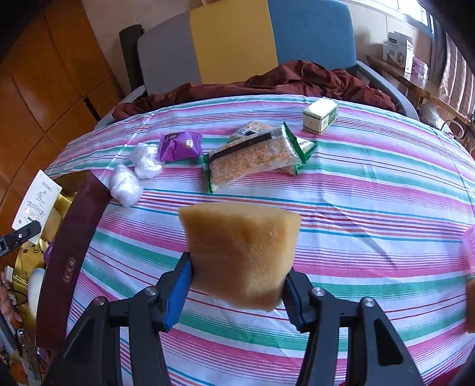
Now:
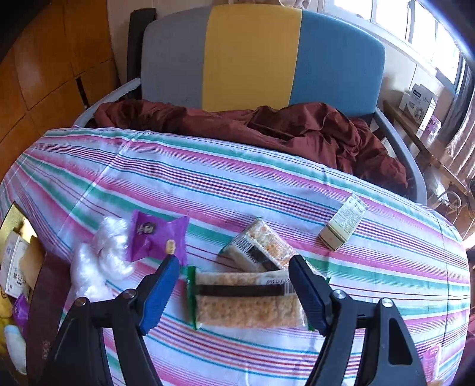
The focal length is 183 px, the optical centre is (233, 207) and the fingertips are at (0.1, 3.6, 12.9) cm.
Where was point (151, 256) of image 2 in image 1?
[175, 158]
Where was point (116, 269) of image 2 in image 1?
[147, 167]
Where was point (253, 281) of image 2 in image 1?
[248, 138]
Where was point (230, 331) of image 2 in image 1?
[241, 189]
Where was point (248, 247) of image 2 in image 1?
[245, 132]
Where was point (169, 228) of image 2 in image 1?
[188, 134]
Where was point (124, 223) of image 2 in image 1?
[154, 144]
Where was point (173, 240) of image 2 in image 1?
[191, 139]
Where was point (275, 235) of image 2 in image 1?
[265, 124]
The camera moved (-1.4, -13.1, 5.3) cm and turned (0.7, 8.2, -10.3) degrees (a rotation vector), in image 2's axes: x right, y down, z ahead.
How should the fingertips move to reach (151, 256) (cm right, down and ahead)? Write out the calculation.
In image 1: (175, 158)
Lens distortion: too large to triangulate
Depth ≈ 16.7 cm
Right of the camera ≈ -8.3 cm
Down from the camera ≈ 5.0 cm
Offset = (right, down, depth) − fingertips = (-8.3, 5.0, 16.7) − (0.1, 3.6, 12.9) = (-8.4, 1.4, 3.8) cm
Between the fingers? no
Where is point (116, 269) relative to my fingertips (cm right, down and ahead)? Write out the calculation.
In image 1: (147, 167)
Lens distortion: too large to triangulate
Depth ≈ 14.4 cm
Right of the camera ≈ -11.4 cm
Down from the camera ≈ 6.0 cm
Offset = (right, down, depth) − fingertips = (-11.4, 6.0, 14.4) − (0.1, 3.6, 12.9) = (-11.5, 2.4, 1.5) cm
Between the fingers? no
